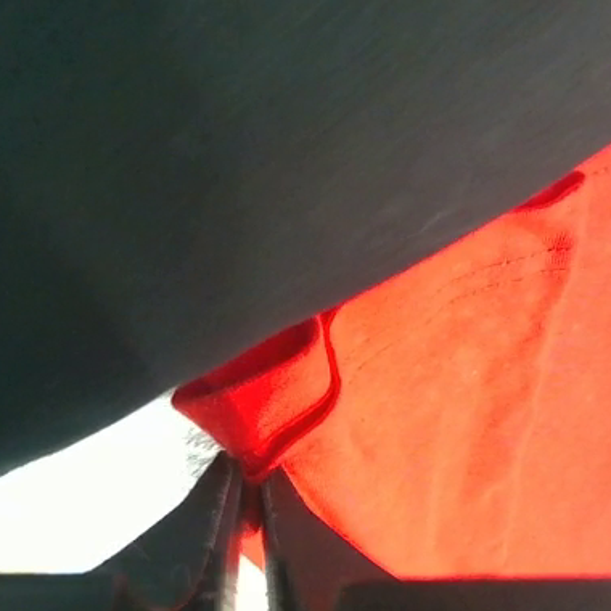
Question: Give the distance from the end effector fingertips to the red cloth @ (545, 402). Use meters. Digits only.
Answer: 0.112

